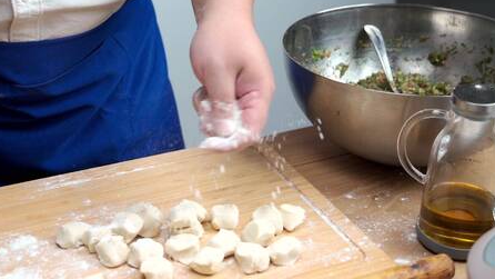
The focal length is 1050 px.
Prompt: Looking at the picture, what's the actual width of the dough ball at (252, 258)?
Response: around 2.8 centimeters

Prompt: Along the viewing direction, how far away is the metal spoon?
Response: around 118.7 centimeters

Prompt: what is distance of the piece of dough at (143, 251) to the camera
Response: around 96.8 centimeters

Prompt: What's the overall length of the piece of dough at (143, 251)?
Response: around 3.3 centimeters

